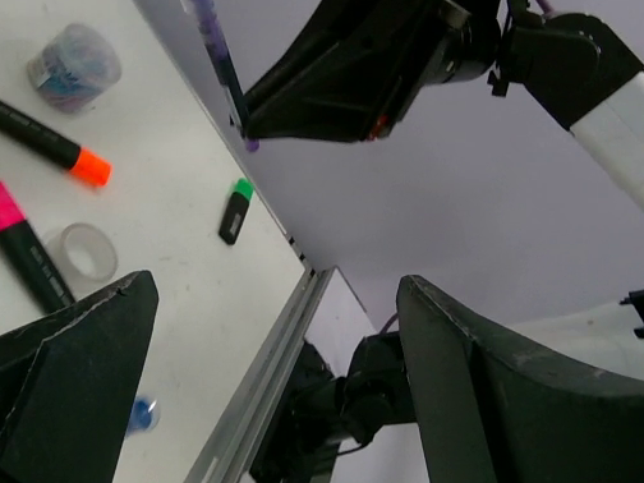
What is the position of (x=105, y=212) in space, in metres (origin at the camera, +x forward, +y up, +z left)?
(0.428, 0.025, 0.190)

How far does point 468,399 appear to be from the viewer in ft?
0.294

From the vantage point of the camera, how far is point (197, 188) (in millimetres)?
565

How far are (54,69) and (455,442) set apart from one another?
0.435 metres

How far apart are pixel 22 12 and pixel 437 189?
1.746 feet

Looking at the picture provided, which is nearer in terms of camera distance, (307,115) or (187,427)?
(307,115)

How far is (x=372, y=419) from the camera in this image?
475mm

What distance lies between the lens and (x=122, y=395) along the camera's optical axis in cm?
12.0

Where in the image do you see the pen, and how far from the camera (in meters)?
(206, 19), 0.197 meters

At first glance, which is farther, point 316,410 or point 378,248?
point 378,248

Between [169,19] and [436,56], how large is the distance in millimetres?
515

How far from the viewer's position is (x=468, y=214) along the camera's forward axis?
0.715 metres

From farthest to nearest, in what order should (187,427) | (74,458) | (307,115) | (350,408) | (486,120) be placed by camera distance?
1. (486,120)
2. (350,408)
3. (187,427)
4. (307,115)
5. (74,458)

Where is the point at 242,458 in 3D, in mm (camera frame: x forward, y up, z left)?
(447, -193, 71)

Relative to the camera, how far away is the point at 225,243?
0.571 metres

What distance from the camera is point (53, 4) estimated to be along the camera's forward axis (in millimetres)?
476

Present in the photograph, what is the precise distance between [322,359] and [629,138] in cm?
42.2

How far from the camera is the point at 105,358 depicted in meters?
0.109
